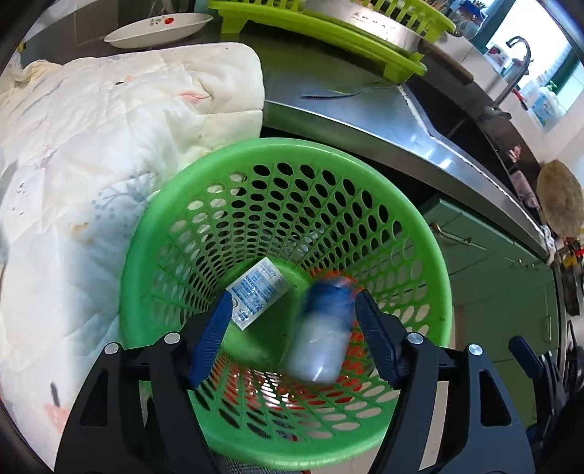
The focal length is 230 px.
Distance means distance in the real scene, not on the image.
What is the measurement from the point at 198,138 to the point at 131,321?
141mm

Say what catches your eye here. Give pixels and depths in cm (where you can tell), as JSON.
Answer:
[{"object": "wastebasket", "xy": [419, 233], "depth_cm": 20.1}, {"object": "blue-and-silver can", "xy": [324, 328]}, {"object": "small carton", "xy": [255, 292], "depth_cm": 32.7}, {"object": "steel counter", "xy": [364, 113], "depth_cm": 21.2}]

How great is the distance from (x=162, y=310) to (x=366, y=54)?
446mm

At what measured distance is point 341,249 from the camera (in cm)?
29.7

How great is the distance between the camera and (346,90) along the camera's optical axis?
226 mm

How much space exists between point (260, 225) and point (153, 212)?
16.8cm

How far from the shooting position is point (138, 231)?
0.119 meters

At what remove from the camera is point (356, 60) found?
1.016ft

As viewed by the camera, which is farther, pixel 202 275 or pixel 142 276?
pixel 202 275

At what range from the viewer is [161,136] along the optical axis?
0.122 meters

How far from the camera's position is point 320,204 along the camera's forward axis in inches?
10.31

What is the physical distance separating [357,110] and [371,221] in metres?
0.125

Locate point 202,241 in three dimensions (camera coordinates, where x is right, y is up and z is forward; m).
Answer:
(-0.093, -0.006, 0.219)

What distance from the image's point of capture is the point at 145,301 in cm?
11.7

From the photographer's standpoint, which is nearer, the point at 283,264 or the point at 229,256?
the point at 229,256

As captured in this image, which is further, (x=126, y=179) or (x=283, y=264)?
(x=283, y=264)

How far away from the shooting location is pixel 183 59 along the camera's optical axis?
0.493ft

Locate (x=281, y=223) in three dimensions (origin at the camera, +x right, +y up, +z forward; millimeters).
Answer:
(-15, 15, 292)
